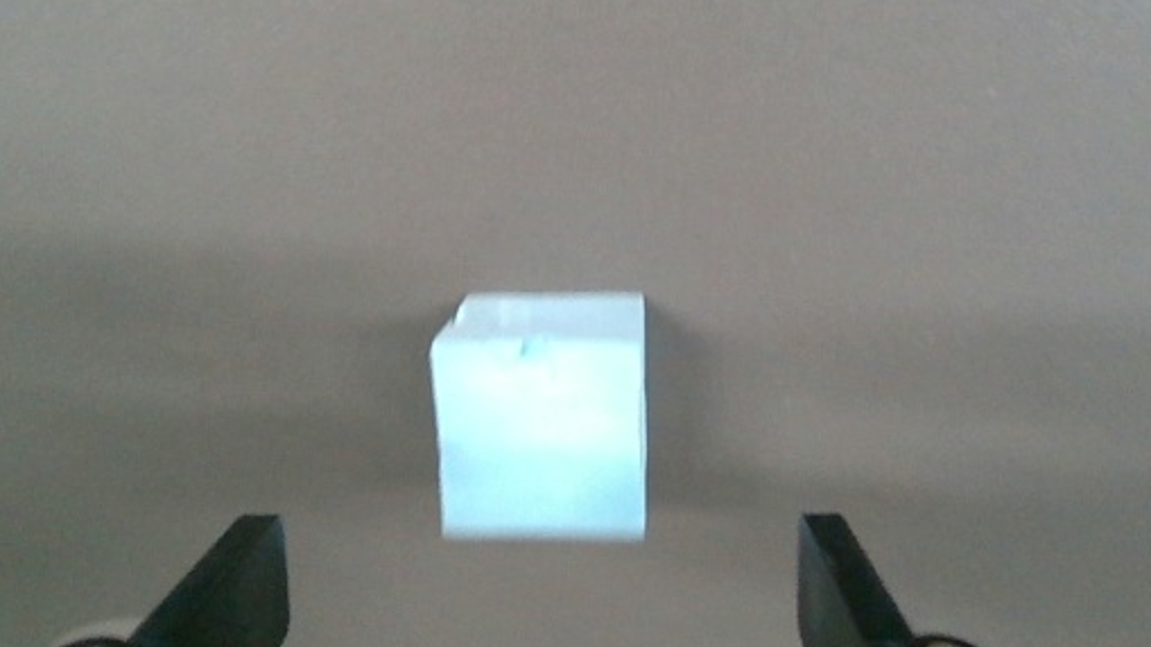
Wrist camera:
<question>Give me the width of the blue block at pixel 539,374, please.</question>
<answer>59 millimeters</answer>
